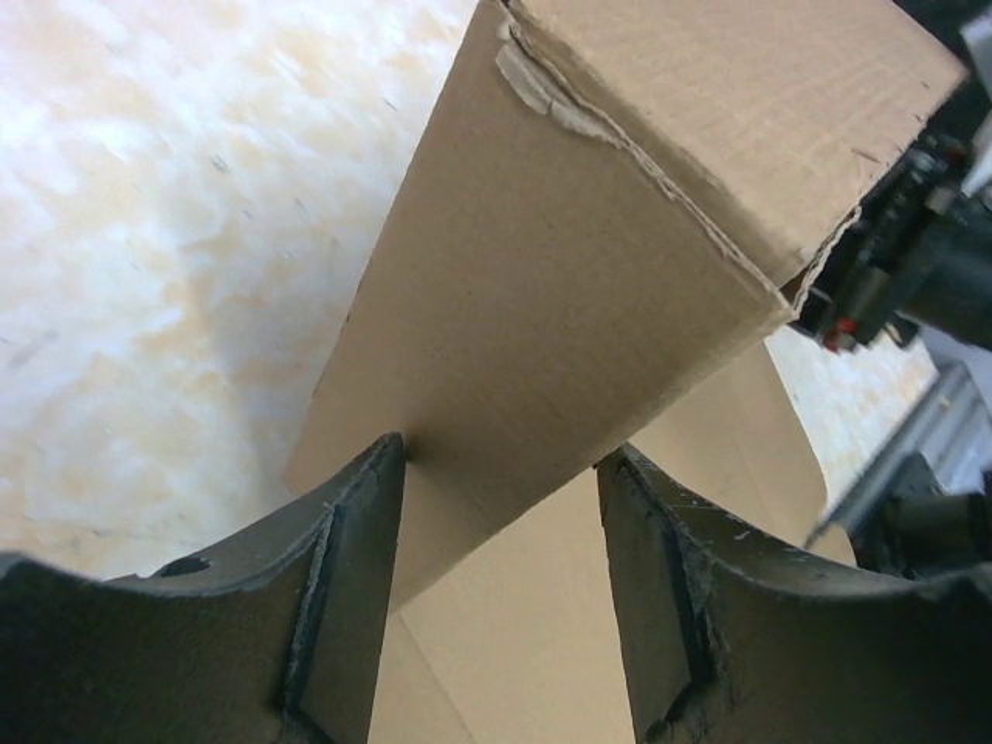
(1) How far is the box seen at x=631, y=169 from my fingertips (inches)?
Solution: 3.2
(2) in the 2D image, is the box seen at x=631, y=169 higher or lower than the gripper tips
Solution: higher
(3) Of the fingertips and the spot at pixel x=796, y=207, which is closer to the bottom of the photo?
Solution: the fingertips
